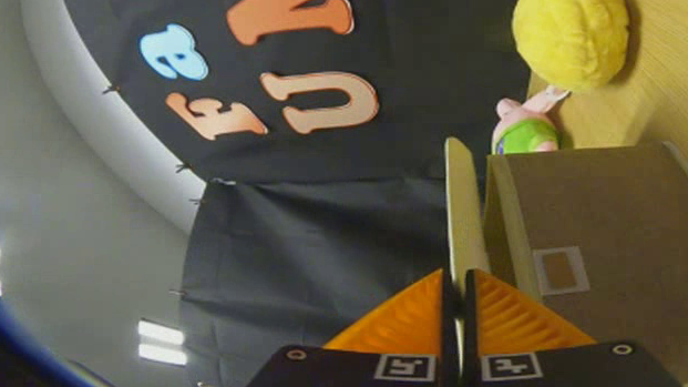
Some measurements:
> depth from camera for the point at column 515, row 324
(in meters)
0.095 m
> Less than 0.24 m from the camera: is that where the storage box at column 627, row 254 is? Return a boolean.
True
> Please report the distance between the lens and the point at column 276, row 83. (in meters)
0.906 m
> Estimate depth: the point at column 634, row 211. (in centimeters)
17.0 cm
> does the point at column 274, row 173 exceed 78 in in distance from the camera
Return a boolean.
False
